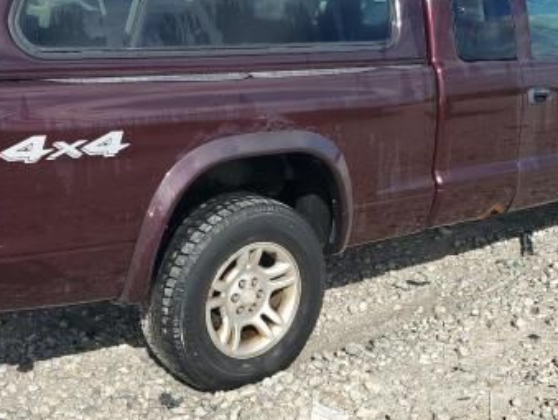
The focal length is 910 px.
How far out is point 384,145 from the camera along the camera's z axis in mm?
4233

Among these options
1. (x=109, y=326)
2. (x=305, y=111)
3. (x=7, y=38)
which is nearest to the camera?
(x=7, y=38)

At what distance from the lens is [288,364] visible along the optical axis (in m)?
4.13

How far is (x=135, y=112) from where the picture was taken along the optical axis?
3.37 m

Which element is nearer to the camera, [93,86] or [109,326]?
[93,86]

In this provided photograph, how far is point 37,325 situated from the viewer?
4.54m

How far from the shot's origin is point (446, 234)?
6141 mm

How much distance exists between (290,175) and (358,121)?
393mm

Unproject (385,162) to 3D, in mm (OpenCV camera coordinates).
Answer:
(501, -224, 4267)

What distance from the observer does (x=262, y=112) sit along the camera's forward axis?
3738mm

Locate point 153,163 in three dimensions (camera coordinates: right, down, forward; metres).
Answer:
(-0.48, -0.18, 3.45)

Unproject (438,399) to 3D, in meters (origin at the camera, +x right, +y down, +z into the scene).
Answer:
(0.69, 0.82, 4.00)

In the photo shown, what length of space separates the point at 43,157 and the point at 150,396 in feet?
4.21

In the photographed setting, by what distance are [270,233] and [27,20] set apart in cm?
133

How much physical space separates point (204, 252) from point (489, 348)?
164cm

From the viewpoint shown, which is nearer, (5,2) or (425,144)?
(5,2)

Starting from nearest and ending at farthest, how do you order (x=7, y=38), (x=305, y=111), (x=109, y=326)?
(x=7, y=38) < (x=305, y=111) < (x=109, y=326)

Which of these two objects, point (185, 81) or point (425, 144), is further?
point (425, 144)

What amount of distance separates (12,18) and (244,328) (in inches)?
65.0

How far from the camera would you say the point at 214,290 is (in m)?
3.85

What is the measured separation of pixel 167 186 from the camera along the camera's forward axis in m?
3.50

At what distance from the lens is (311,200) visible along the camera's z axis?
429 cm

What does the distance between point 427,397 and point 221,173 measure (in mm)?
1322
